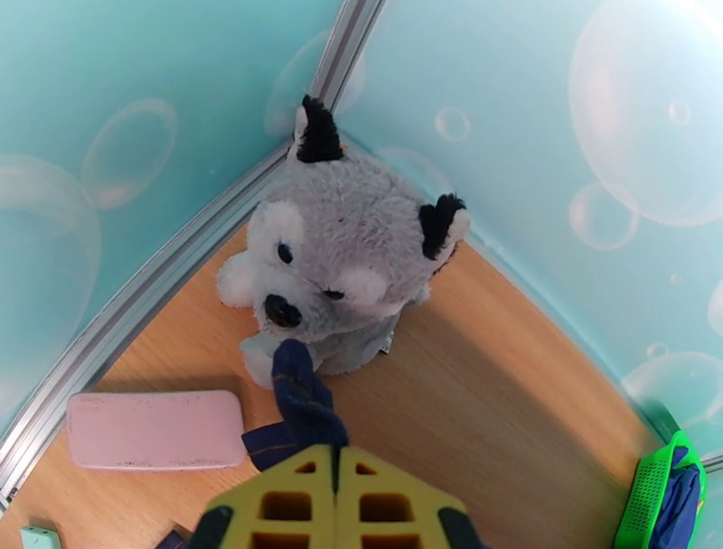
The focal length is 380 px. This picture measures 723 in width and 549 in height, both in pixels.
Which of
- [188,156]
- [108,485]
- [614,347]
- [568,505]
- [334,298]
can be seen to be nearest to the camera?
[334,298]

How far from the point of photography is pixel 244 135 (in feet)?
1.326

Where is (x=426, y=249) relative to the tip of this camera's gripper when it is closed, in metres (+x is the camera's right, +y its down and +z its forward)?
(0.042, -0.063, 0.101)

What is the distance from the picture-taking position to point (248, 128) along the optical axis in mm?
402

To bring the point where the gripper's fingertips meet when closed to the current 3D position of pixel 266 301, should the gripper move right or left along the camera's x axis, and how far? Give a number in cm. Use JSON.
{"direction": "left", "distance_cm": 4.2}

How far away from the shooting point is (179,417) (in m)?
0.275

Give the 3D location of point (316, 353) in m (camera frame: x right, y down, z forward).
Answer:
(-0.017, 0.054, 0.269)

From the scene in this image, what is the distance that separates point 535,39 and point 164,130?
1.223 ft

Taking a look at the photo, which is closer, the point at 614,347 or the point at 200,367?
the point at 200,367

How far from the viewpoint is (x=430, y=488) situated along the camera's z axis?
6.7 centimetres

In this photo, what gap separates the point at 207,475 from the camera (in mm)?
286

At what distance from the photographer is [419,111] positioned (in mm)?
440

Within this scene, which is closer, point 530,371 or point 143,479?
point 143,479

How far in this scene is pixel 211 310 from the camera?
35.1 cm

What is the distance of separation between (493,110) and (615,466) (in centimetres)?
59.2

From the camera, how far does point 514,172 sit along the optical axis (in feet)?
1.395

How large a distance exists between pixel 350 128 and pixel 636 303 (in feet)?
1.657

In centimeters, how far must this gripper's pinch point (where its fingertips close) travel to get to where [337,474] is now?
1.7

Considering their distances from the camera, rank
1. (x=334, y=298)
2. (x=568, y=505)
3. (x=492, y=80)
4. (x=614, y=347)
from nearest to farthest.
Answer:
(x=334, y=298), (x=492, y=80), (x=568, y=505), (x=614, y=347)

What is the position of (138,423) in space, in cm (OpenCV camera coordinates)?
(-16.5, 11.9, 26.1)

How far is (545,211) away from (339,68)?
1.062 feet

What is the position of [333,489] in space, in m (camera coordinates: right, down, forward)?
(-0.001, 0.043, 0.068)

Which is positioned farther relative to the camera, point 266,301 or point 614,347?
point 614,347

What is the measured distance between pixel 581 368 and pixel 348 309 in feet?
1.579

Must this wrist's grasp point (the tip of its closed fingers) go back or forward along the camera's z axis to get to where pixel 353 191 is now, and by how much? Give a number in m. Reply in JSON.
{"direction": "forward", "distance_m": 0.091}

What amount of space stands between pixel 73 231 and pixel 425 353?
1.206 feet

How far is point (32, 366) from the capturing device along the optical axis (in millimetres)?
271
